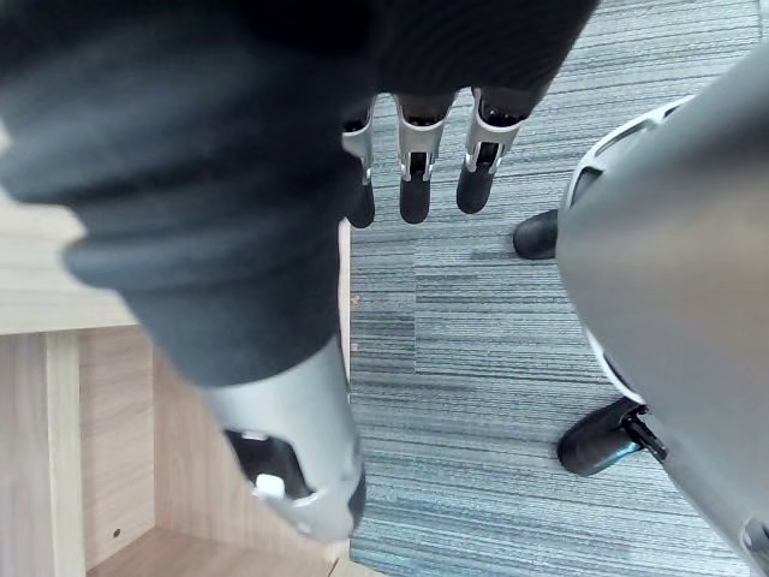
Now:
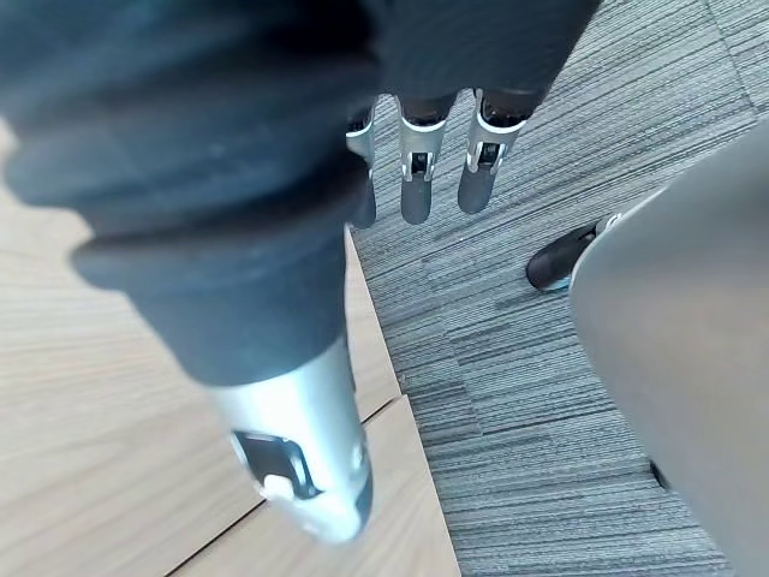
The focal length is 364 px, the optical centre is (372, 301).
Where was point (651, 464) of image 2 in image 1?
[561, 436]
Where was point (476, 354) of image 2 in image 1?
[436, 295]
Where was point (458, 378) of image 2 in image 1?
[410, 313]
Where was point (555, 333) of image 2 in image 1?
[516, 297]
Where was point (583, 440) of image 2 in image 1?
[505, 401]
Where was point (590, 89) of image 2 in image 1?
[633, 71]
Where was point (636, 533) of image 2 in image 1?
[522, 494]
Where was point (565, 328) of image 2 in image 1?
[527, 295]
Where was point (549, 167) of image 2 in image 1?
[569, 134]
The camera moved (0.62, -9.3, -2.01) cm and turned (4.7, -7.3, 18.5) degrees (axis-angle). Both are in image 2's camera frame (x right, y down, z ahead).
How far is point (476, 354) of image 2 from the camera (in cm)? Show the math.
Match in image 1: (436, 295)
Lens distortion: small
Without the rotation = (436, 295) rotated by (-4.7, 7.3, -18.5) degrees = (484, 296)
Shift in y = 296 - 354 = -58 px
Pixels from centre = 296 - 301 = -5 px
Depth = (focal length × move down - pixels from centre × move ahead) / shift = (364 × (-9.3) - (-5) × (-2.01)) / (-58) = (-3385.2 - 10.05) / (-58) = -3395.25 / (-58) = 58.5 cm
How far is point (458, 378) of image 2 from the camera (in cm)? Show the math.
Match in image 1: (410, 313)
Lens distortion: small
Without the rotation = (410, 313) rotated by (-4.7, 7.3, -18.5) degrees = (464, 323)
Shift in y = 323 - 378 = -55 px
Pixels from centre = 323 - 301 = 22 px
Depth = (focal length × move down - pixels from centre × move ahead) / shift = (364 × (-9.3) - 22 × (-2.01)) / (-55) = (-3385.2 - (-44.22)) / (-55) = -3340.98 / (-55) = 60.7 cm
